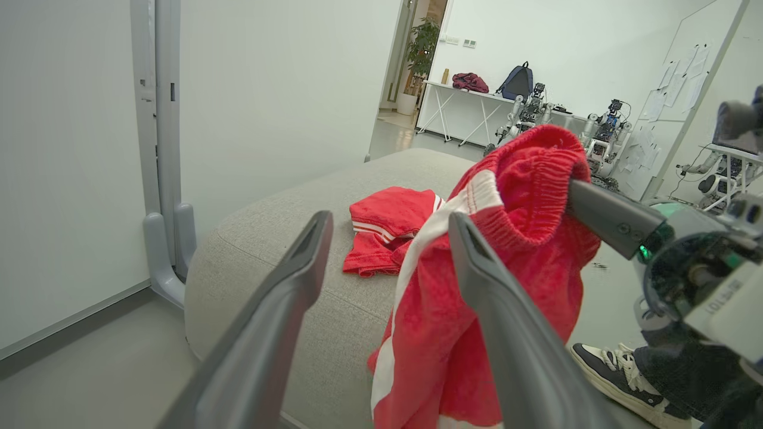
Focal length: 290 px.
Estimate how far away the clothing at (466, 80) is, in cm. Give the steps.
True span ≈ 44.2 cm
Edges: (452, 78), (486, 84)
Apparent span = √((486 − 452)² + (84 − 78)²) = 35 px
Distance = focal length × true span / apparent span = 290 × 44.2 / 35 = 366.2 cm
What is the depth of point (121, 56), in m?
0.46
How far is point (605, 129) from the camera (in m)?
3.10
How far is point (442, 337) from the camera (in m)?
0.16
